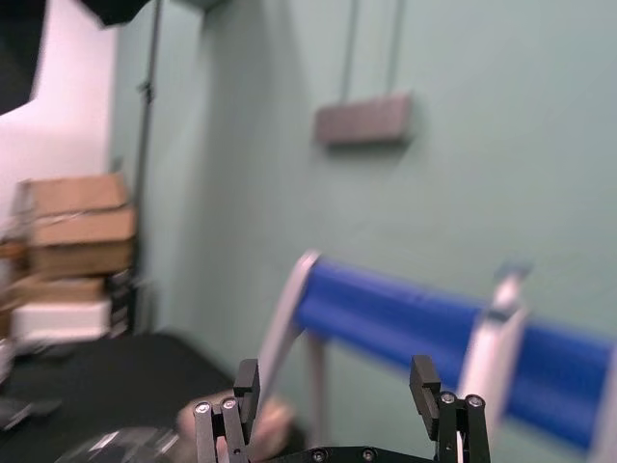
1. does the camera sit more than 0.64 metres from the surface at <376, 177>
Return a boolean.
true
